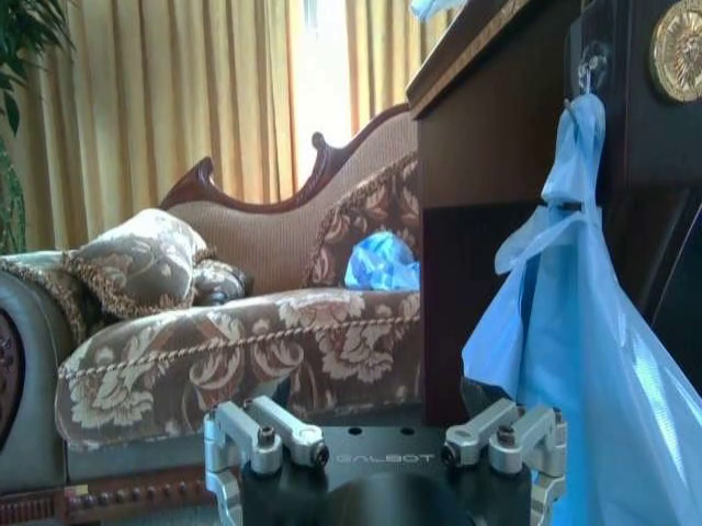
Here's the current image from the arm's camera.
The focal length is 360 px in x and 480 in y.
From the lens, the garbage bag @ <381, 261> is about 1.345 m away.
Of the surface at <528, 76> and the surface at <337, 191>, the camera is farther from the surface at <337, 191>.
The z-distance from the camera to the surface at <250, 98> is 2.333 m.
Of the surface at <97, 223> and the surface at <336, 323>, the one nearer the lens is the surface at <336, 323>.
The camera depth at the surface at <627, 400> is 0.189 m.
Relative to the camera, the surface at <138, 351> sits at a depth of 0.880 m.
